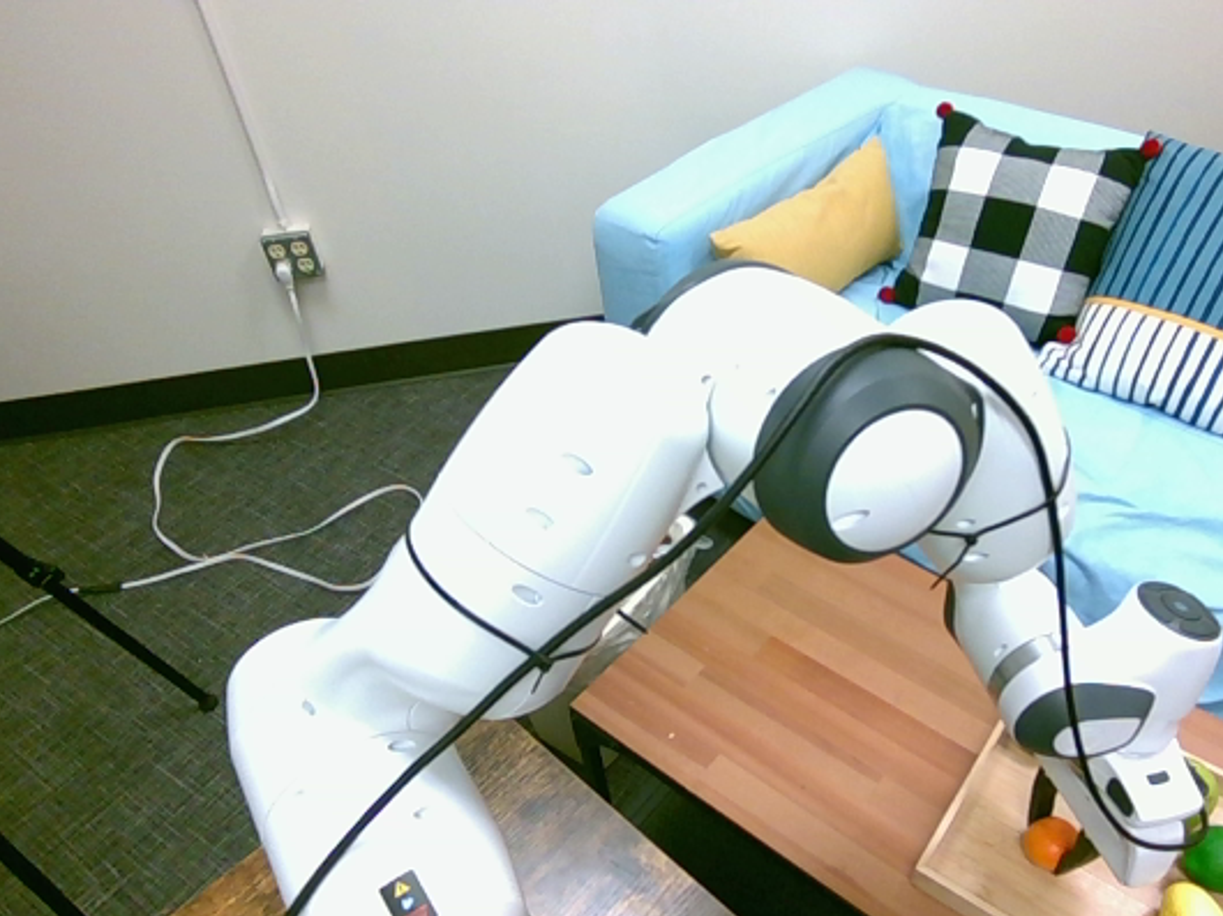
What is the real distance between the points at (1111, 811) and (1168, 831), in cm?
5.5
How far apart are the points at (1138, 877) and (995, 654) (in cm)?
23.8
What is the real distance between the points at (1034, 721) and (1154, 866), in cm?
20.0
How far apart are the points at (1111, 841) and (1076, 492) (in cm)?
41.3
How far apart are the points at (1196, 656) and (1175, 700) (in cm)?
4.5
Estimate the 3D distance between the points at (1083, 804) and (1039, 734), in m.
0.19
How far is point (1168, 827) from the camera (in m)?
0.76
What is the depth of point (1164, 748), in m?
0.76
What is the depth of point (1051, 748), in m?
0.70
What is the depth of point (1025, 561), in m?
0.55
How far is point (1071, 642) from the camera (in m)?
0.70
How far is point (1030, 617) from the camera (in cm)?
73.0
